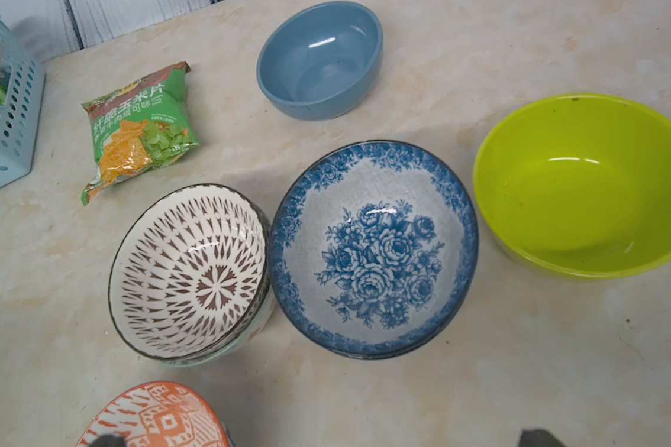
the blue-floral bowl at [374, 239] grasp width: 11.5 cm.
the lime-green bowl at [590, 172] depth from viewpoint: 25.8 cm.
the blue-floral bowl at [374, 239] range from camera: 26.1 cm.
